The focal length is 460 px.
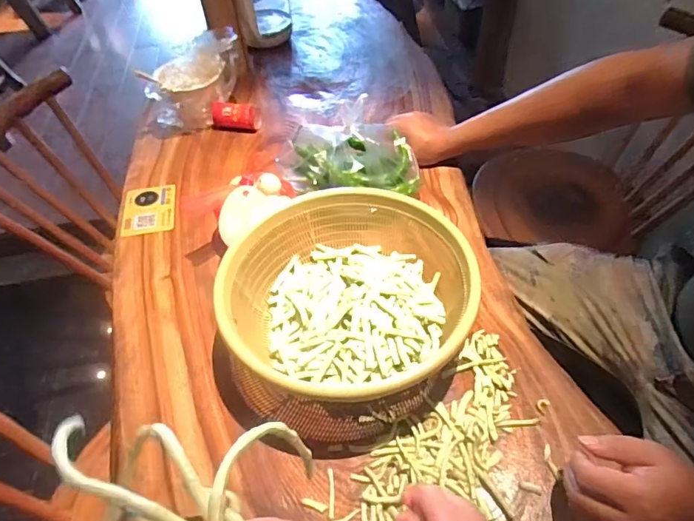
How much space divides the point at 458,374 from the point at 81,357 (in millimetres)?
1507

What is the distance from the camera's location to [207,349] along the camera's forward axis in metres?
0.656

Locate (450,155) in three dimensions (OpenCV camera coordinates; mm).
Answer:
(188, -189, 849)

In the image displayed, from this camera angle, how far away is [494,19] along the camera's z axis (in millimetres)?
2008

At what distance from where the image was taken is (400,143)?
2.705 ft

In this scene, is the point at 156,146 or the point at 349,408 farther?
the point at 156,146

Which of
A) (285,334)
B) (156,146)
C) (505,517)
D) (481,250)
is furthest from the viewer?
(156,146)

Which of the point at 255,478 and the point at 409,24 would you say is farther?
the point at 409,24

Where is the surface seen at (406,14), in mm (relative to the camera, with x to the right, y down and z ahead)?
(286, -1163, 2262)

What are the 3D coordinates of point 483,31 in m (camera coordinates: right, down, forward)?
(0.602, -1.002, 2.081)

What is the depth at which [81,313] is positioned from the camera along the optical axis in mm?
1648

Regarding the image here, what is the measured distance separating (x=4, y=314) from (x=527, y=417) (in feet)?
5.324

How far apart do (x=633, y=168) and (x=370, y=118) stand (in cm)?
68.0

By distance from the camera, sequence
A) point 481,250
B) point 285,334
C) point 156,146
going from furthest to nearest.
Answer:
point 156,146
point 481,250
point 285,334

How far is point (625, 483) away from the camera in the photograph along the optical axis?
0.416 m

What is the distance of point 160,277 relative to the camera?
0.755 meters

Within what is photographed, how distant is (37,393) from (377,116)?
1.409m

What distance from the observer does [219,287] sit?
57.7cm

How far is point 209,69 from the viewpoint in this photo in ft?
3.263

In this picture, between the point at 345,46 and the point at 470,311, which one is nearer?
the point at 470,311

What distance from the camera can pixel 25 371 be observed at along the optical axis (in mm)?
1526

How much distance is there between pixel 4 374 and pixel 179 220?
3.598ft

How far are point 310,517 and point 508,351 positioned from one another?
329mm
